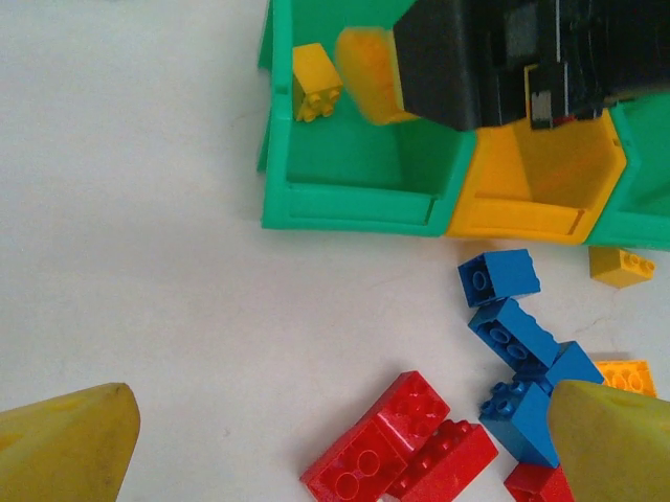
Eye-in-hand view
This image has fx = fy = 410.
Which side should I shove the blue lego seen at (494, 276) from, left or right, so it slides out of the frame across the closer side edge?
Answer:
left
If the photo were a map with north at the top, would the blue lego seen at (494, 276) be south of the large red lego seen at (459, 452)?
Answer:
no
